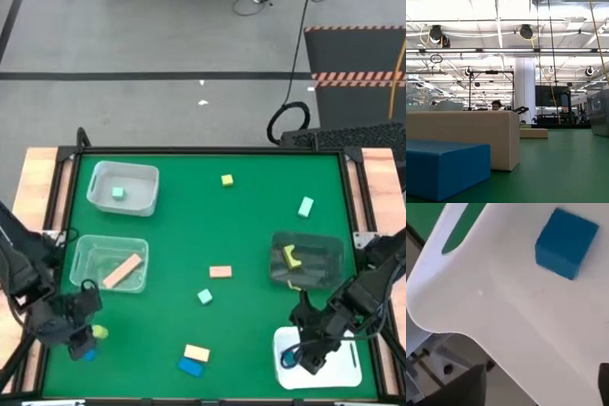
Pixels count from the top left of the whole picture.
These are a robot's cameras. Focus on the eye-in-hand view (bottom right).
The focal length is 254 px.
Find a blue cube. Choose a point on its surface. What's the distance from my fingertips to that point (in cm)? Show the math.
Where the fingertips would meet: at (541, 374), depth ~ 10.9 cm
Blue cube: at (566, 241), depth ~ 15.8 cm
Forward = object depth - fingertip depth = 15.8 - 10.9 = 4.9 cm
Right of the fingertips ~ 2.1 cm
Down from the fingertips ~ -7.4 cm
Total distance = sqrt(forward**2 + right**2 + down**2) = sqrt(4.9**2 + 2.1**2 + (-7.4)**2) = 9.1 cm
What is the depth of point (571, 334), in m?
0.209
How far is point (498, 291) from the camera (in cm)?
20.9
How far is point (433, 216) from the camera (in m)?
0.210
